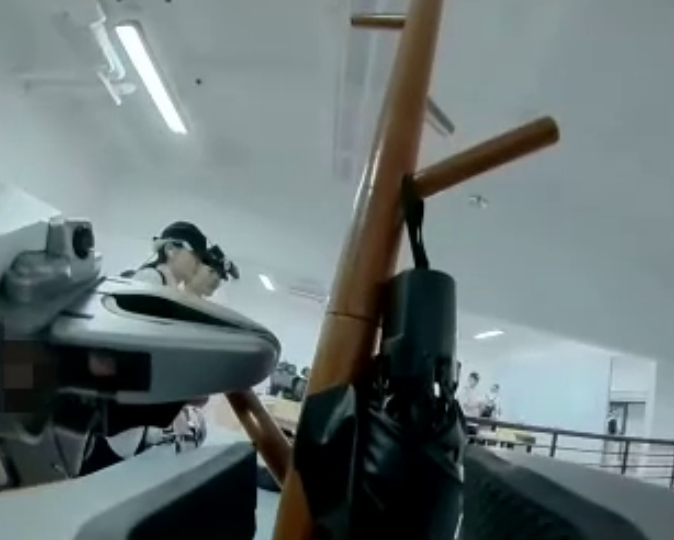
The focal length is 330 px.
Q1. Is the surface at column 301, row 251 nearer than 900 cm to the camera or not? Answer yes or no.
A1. yes

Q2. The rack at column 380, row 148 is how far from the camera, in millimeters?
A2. 215

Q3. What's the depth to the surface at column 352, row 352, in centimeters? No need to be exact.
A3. 17

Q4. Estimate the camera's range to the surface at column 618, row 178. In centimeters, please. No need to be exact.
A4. 267

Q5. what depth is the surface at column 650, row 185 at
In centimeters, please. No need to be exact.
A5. 252

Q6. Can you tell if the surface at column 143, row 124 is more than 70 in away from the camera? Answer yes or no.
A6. yes

